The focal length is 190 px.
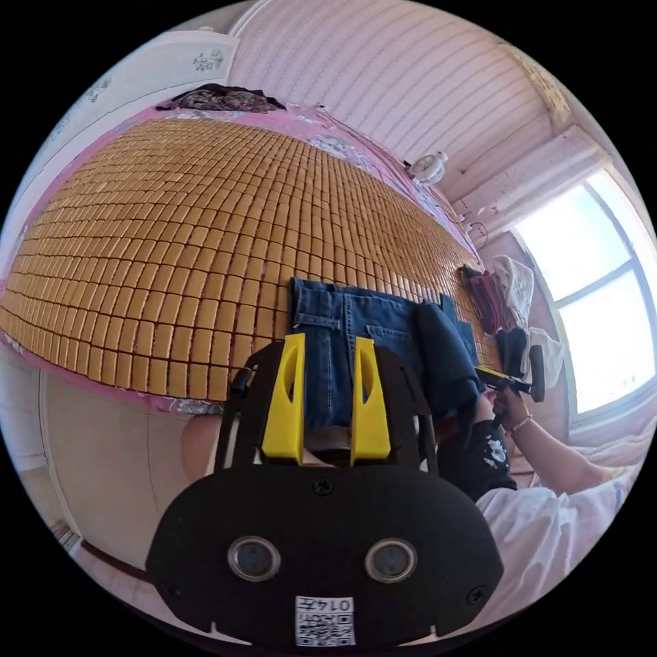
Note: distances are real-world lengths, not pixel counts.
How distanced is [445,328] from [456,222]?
1275mm

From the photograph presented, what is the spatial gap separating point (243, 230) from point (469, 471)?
1.999ft

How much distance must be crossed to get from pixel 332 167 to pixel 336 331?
1.886 feet

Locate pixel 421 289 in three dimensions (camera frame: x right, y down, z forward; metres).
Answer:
(0.235, -0.116, 0.453)

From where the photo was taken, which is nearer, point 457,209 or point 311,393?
point 311,393

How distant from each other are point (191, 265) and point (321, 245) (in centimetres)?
21.0

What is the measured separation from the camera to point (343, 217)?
39.0 centimetres

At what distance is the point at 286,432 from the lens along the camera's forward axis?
65 millimetres

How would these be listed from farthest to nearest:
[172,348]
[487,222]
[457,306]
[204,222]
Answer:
[487,222] > [457,306] > [204,222] > [172,348]

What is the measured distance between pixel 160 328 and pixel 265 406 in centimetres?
18.6

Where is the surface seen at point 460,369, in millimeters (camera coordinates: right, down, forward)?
(218, 58, 277)

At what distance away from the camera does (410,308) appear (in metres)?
0.356

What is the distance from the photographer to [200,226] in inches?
8.51

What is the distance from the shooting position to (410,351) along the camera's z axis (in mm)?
320

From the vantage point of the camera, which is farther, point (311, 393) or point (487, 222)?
point (487, 222)

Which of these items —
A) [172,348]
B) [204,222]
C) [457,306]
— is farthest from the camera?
[457,306]

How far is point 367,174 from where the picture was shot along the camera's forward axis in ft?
1.922

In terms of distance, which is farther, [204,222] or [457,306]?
[457,306]

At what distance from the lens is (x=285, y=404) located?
0.076 m

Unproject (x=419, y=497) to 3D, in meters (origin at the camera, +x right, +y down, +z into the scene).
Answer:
(0.026, 0.048, 0.041)

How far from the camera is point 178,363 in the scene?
165 millimetres

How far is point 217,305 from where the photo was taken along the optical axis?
20.3 cm

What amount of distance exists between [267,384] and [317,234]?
314 mm
